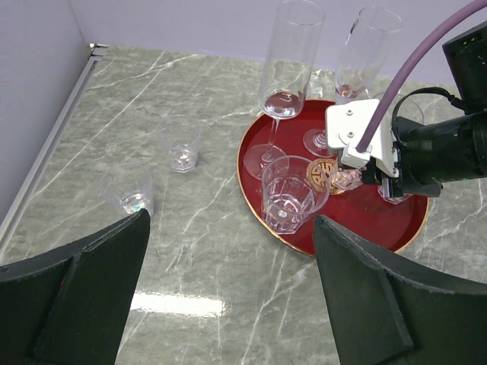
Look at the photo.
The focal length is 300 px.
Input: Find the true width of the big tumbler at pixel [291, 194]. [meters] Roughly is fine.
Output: 0.08
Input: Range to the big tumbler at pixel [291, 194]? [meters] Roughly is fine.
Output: 0.44
